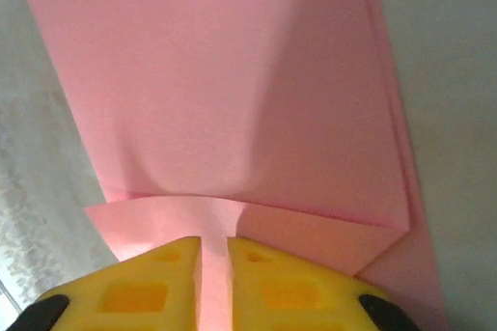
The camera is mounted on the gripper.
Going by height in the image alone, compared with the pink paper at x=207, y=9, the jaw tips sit lower.
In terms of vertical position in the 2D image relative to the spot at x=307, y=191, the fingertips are further down.
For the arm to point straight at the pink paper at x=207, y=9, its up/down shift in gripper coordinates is 5.8 centimetres up.
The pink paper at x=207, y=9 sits 5.9 centimetres from the gripper's fingertips.
